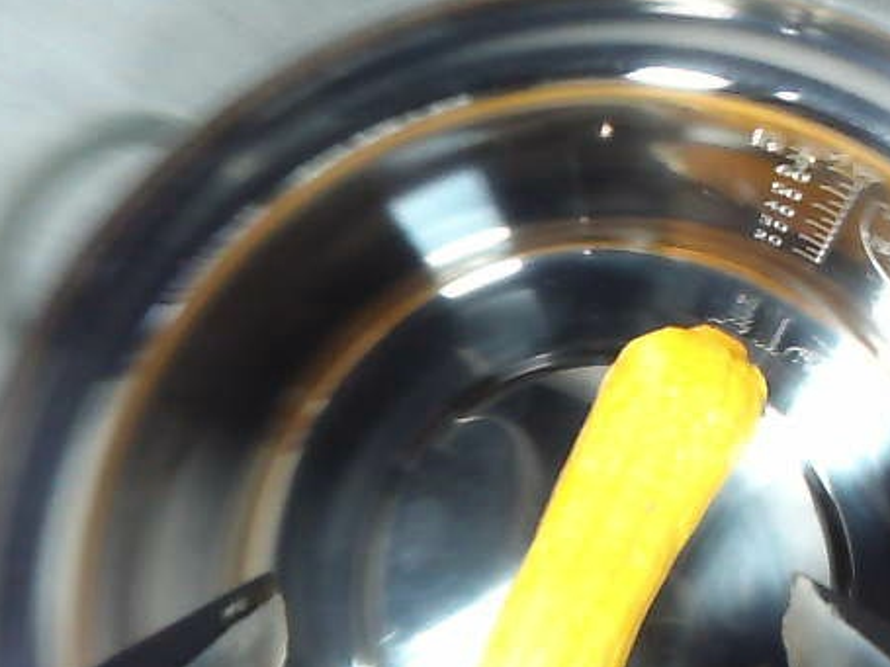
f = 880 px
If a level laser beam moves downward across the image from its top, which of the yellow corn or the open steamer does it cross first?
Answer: the open steamer
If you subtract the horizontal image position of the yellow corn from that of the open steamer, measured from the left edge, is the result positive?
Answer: no
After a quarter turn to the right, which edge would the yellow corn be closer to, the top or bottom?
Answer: bottom
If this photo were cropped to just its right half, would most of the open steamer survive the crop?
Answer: no
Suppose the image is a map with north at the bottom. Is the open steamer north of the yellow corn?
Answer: no
